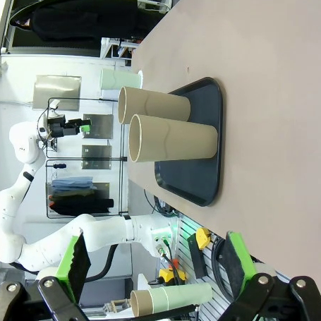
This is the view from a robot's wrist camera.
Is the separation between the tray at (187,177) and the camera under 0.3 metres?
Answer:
No
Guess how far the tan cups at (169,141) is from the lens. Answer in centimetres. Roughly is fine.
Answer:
44 centimetres
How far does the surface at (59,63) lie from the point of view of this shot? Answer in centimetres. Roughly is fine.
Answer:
411 centimetres
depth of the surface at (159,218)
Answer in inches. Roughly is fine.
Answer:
40 inches
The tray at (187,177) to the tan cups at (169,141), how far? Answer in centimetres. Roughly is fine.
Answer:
18 centimetres
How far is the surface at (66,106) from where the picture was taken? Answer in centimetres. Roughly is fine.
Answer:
414 centimetres
